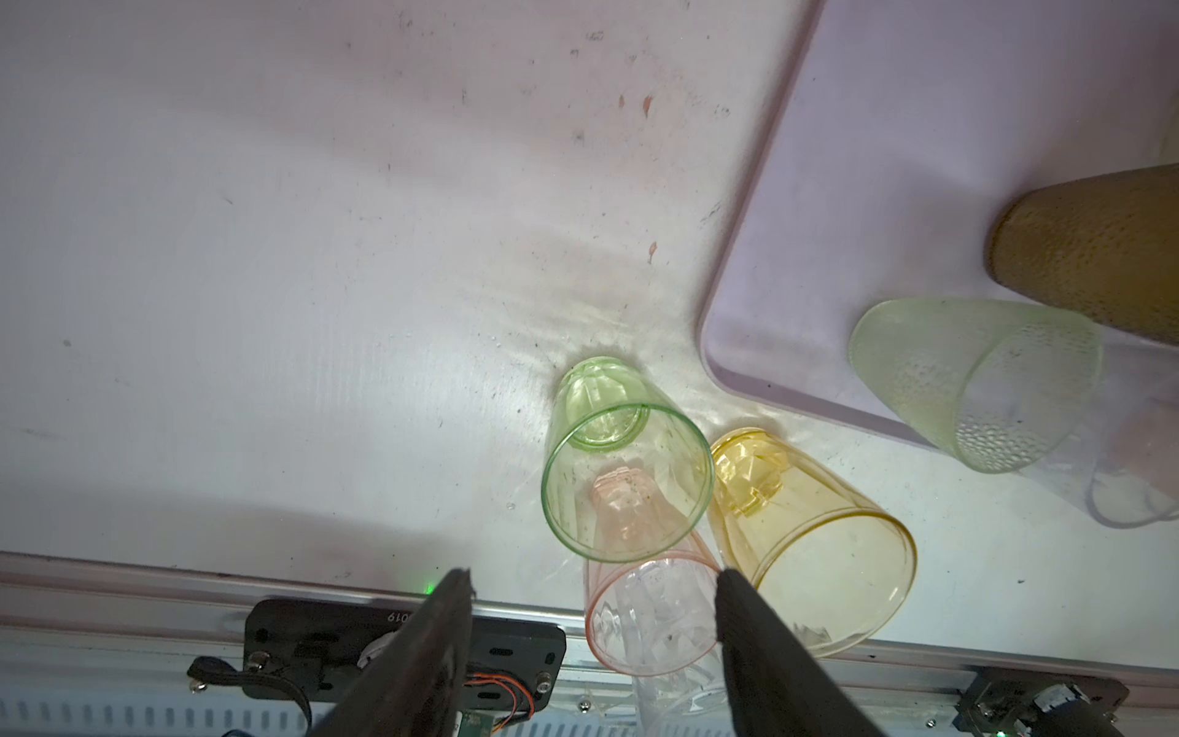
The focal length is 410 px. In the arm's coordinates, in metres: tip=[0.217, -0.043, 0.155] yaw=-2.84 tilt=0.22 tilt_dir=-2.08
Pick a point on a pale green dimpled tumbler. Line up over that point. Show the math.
Pale green dimpled tumbler: at (984, 372)
Going straight down, the gripper lands at: (549, 374)
Gap right in the picture ≈ 0.176 m
Gap up in the picture ≈ 0.020 m
Picture right, in the arm's axes = (cos(yaw), sin(yaw)) = (cos(-2.84), sin(-2.84)) = (-0.955, -0.297)
Picture up, in the arm's axes = (-sin(yaw), cos(yaw)) = (0.297, -0.955)
Move = gap right · picture right + gap up · picture up = 0.176 · (-0.955, -0.297) + 0.020 · (0.297, -0.955) = (-0.162, -0.071) m
New position = tip + move = (0.217, -0.043) + (-0.162, -0.071) = (0.055, -0.114) m
Distance to move = √((-0.162)² + (-0.071)²) = 0.177 m
Already lined up (within 0.02 m)? 0.177 ≥ 0.02, so no
